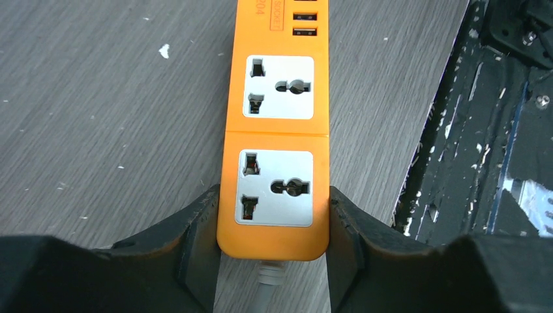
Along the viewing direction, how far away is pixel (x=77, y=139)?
17.0 centimetres

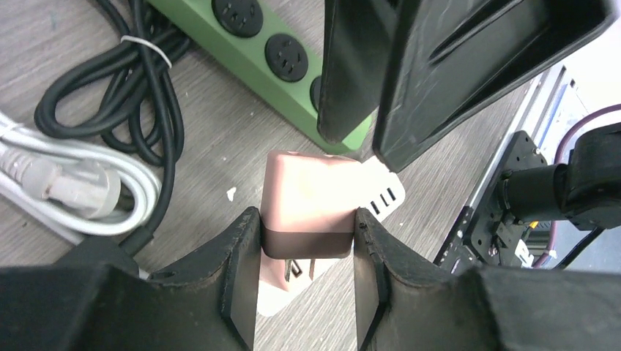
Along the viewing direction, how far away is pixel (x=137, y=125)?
20.1 centimetres

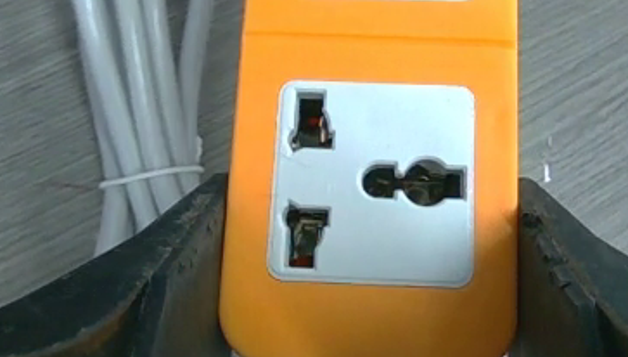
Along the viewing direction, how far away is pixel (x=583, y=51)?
28.5 centimetres

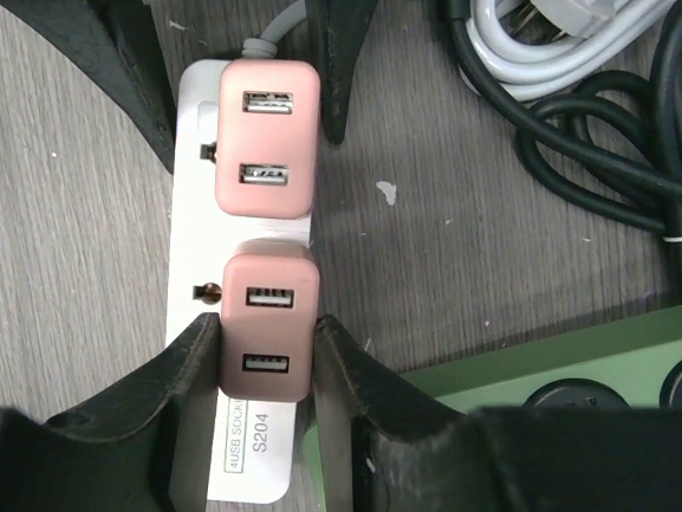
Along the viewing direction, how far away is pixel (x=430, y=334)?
21.6 centimetres

